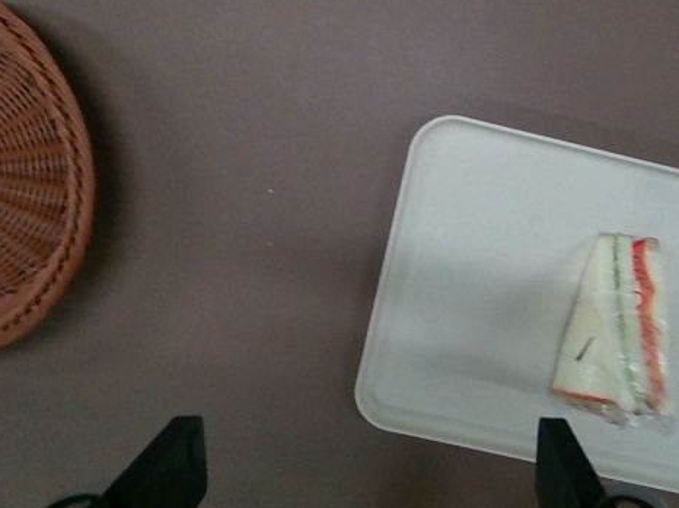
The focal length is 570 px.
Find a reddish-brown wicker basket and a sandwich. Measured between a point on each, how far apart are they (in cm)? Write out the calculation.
Reddish-brown wicker basket: pixel (6, 178), depth ~ 44.2 cm
Sandwich: pixel (617, 332), depth ~ 45.6 cm
Offset across the image ~ 50.0 cm
Depth offset = 45.6 - 44.2 = 1.4 cm
Total distance = sqrt(offset across the image**2 + depth offset**2) = sqrt(50.0**2 + 1.4**2) = 50.0 cm
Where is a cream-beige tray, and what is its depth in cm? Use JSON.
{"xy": [487, 236], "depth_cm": 46.0}
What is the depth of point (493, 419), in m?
0.485
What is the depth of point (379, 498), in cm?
50.0
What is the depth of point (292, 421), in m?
0.489
